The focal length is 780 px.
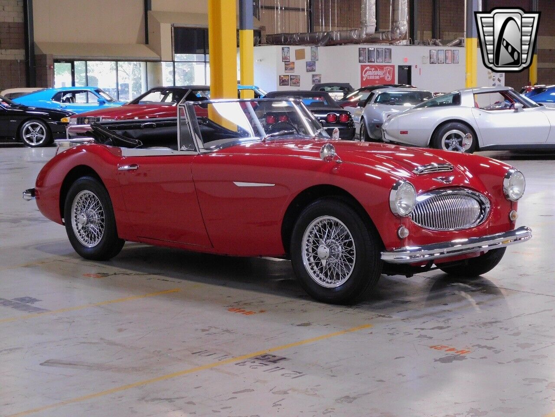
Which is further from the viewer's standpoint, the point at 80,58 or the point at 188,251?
the point at 80,58

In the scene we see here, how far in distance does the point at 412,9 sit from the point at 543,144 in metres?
27.5

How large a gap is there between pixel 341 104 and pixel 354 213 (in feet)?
55.0

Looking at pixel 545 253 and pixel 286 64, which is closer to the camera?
pixel 545 253

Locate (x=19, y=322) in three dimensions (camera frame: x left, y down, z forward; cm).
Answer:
(157, 70, 477)

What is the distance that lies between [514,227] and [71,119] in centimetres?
1199

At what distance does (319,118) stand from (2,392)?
13.0 m

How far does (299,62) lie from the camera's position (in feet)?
109

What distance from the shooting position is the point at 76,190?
261 inches

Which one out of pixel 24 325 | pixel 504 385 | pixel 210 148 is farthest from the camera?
pixel 210 148

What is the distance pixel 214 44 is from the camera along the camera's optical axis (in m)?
13.0

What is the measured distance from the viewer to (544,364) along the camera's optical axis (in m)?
3.88

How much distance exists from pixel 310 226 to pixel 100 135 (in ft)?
8.66

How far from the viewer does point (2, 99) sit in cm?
1909

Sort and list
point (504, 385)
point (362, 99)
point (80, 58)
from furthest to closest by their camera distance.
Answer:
point (80, 58) → point (362, 99) → point (504, 385)

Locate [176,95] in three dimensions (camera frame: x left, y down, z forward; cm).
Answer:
(219, -244, 1705)

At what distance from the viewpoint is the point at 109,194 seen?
6.35m

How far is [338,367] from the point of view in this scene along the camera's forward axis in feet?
12.7

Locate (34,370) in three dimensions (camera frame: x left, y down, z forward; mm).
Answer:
(1198, 798, 3875)

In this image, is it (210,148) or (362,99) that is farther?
(362,99)

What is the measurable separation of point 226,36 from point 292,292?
8.24 m

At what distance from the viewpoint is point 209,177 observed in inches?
219

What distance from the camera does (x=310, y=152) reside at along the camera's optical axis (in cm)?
527
